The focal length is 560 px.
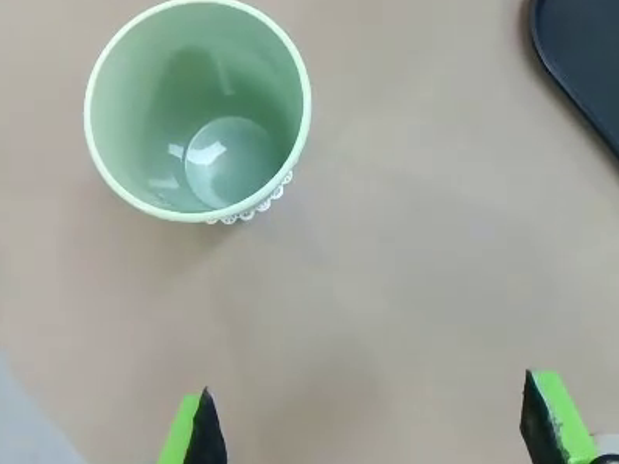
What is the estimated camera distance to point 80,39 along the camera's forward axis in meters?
0.34

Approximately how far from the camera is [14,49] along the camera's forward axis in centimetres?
33.1

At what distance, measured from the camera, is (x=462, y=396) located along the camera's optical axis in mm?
353

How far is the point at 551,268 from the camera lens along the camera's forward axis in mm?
363

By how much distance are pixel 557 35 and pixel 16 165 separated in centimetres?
38.7

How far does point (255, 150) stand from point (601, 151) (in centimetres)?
24.7

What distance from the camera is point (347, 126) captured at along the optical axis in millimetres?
354

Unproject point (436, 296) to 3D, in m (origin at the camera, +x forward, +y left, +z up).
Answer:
(0.354, -0.081, -0.042)

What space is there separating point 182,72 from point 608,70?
0.31 m

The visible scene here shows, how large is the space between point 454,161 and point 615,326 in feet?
0.57

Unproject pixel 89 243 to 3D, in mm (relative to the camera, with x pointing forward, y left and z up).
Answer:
(331, 136, -8)

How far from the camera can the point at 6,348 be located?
321 mm

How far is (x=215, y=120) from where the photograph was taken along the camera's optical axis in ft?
1.12

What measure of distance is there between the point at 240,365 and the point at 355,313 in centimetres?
7.8

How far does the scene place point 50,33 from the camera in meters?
0.34

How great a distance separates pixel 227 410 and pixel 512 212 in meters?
0.23

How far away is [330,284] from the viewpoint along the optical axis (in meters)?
0.35

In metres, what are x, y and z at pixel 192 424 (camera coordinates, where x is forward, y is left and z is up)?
(0.124, 0.028, -0.044)
